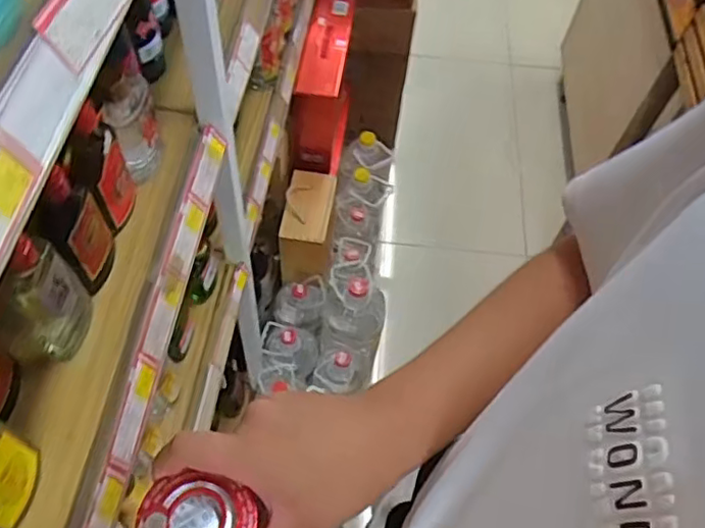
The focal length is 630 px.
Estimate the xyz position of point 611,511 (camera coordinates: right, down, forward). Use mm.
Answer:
(97, 93, 239)

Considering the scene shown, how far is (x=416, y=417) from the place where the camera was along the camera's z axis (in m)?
0.381

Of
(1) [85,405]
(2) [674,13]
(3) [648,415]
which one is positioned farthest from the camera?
(2) [674,13]

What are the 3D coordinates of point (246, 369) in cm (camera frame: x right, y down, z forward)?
(-23.5, 23.4, 138.4)

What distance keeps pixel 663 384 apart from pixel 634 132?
139.4 centimetres

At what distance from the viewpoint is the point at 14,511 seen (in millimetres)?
458

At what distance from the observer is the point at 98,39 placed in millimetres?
377

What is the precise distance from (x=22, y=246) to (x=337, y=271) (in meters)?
0.985

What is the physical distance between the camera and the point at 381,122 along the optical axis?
71.39 inches

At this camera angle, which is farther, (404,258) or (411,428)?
(404,258)

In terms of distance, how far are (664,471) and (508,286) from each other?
0.241 m

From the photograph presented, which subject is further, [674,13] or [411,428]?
[674,13]

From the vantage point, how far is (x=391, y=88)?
5.628ft

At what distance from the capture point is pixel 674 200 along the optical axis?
29.2 cm

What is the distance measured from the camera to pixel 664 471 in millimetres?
222

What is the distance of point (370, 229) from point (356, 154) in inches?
9.57

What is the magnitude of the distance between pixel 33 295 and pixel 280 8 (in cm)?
83.3

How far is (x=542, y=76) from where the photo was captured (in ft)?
7.107

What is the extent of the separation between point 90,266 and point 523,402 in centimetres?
41.1

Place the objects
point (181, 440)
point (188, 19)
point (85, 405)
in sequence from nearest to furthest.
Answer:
point (181, 440) → point (85, 405) → point (188, 19)

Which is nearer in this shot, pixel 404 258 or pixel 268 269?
pixel 268 269

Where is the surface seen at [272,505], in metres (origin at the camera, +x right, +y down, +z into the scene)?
(-0.045, 0.135, 0.352)

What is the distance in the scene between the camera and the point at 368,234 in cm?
159.8
